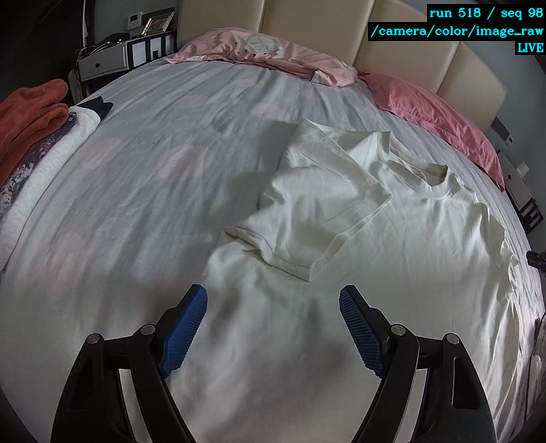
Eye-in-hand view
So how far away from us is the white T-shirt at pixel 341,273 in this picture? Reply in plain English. That's 172 mm.
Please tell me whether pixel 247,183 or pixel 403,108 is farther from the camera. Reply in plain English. Pixel 403,108 is farther.
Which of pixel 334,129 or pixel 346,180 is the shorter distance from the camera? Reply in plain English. I'd say pixel 346,180.
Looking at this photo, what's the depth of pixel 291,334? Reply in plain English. The depth is 137 mm.
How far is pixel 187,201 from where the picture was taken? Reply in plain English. Approximately 190 mm.
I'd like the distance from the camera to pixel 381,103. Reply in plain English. 501 mm.
